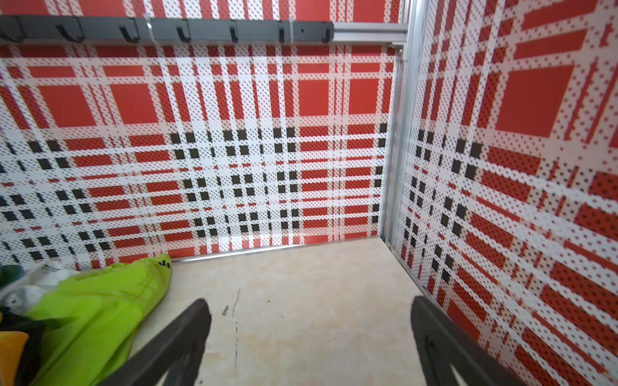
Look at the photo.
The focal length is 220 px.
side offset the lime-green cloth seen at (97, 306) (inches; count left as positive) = 12.6
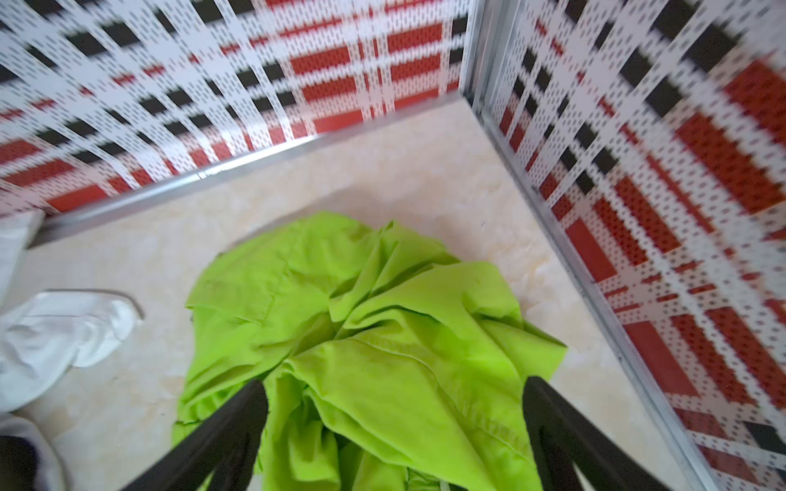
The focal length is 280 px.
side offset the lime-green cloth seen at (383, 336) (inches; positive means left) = 0.3
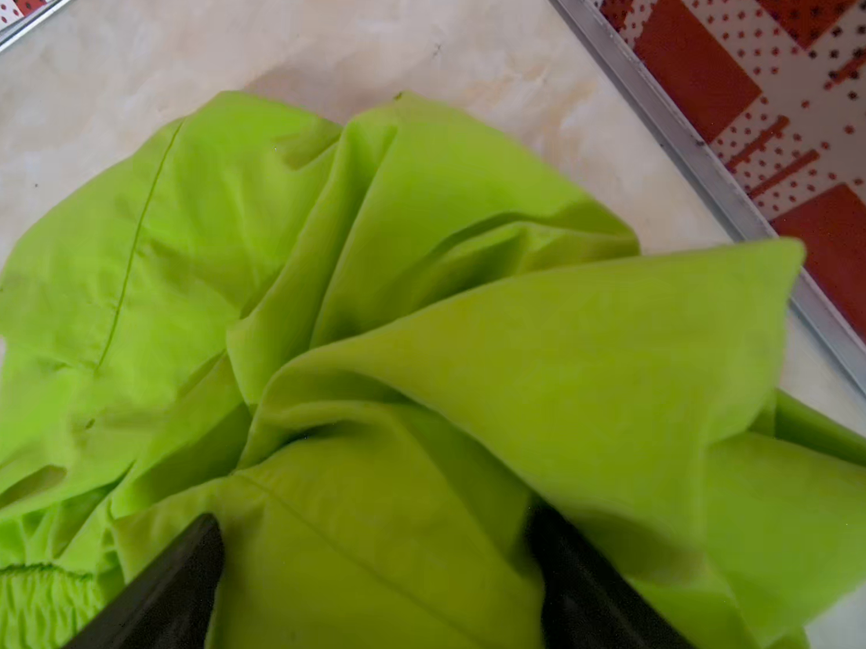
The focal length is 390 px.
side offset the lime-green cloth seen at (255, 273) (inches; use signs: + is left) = 1.7
